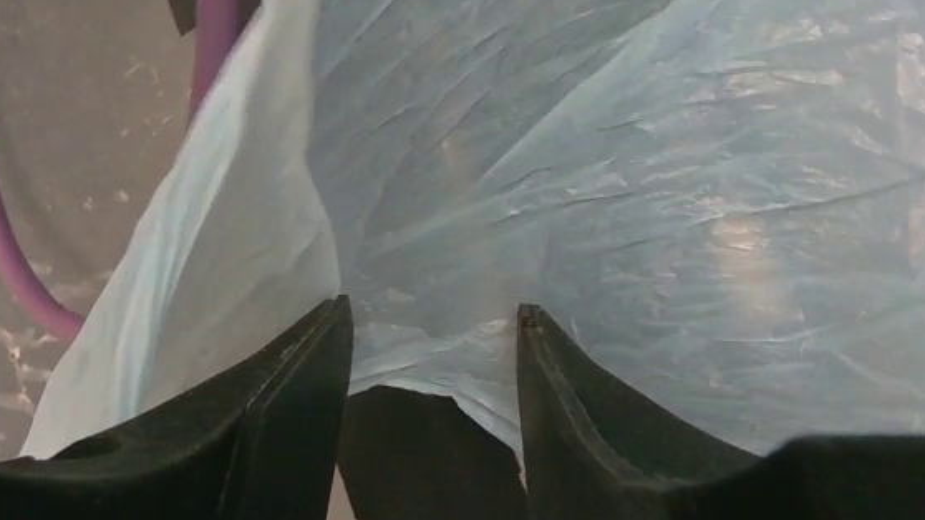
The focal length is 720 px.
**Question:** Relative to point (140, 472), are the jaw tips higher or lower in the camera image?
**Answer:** higher

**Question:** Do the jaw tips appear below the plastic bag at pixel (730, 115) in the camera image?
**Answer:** yes

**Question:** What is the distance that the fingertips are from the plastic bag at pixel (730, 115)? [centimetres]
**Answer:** 7.8

